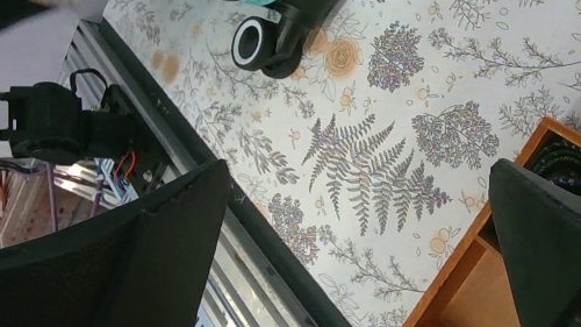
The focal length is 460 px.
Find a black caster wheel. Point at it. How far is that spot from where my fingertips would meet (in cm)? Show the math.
Where the fingertips would meet: at (357, 169), depth ≈ 14.9 cm
Black caster wheel: at (253, 43), depth ≈ 44.3 cm
Ahead = object depth − fingertip depth = 44.3 − 14.9 = 29.4 cm
Right of the fingertips ≈ -10.2 cm
Down from the fingertips ≈ -8.5 cm
Distance = √(ahead² + right² + down²) = √(29.4² + (-10.2)² + (-8.5)²) = 32.3 cm
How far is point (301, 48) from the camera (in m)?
0.464
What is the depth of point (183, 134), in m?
0.581
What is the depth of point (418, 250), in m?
0.363
